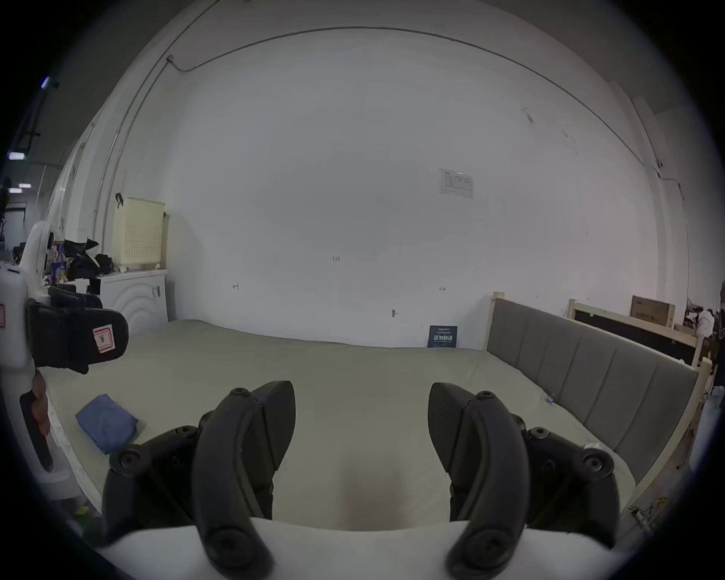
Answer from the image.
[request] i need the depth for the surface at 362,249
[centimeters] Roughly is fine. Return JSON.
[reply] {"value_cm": 115}
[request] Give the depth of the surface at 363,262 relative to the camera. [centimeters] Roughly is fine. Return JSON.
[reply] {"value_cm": 116}
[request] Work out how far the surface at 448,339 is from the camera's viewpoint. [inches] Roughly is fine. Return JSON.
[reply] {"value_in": 47}
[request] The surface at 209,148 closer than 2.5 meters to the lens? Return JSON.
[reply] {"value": true}
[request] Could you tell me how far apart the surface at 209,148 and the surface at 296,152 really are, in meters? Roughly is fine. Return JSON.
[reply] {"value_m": 0.78}
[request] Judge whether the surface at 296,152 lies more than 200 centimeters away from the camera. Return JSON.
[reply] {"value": false}
